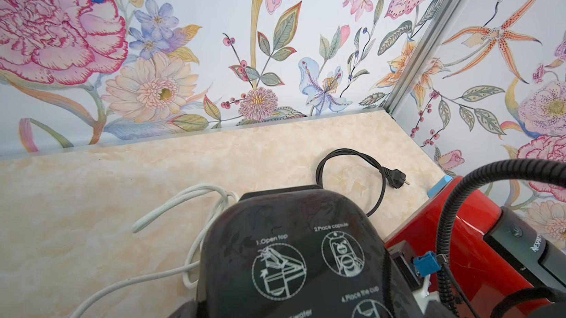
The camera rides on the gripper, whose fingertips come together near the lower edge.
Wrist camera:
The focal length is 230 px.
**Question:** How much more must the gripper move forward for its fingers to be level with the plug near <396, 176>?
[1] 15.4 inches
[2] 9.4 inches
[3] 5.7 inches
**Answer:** [1] 15.4 inches

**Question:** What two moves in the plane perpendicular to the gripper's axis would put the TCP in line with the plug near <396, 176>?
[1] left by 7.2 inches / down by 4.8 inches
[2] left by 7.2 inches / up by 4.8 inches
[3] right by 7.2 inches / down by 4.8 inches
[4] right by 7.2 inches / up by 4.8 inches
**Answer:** [3] right by 7.2 inches / down by 4.8 inches

